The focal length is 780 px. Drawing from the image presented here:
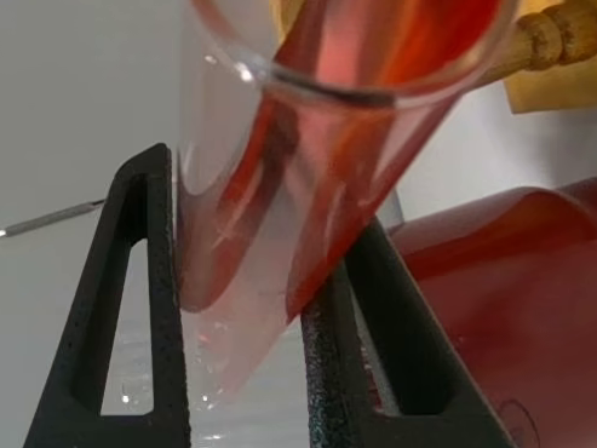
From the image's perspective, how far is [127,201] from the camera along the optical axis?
117 mm

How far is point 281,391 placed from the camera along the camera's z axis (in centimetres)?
42.2

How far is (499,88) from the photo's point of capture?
0.966ft

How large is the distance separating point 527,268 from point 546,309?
11 millimetres

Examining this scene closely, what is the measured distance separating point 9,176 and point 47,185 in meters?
0.020

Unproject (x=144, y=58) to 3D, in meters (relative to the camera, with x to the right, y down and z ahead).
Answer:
(-0.078, -0.083, 0.385)

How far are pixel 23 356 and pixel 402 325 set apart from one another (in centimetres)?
33.0

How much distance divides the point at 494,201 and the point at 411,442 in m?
0.161

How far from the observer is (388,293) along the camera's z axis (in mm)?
103

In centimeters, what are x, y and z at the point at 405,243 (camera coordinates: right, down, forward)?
(2.8, 0.5, 21.9)

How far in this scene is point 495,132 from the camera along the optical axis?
0.306 m

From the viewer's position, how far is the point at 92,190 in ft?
1.262

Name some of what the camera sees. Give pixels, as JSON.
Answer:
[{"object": "tube", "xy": [354, 13]}]

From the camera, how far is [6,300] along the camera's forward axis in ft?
1.248

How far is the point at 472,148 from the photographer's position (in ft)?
1.077
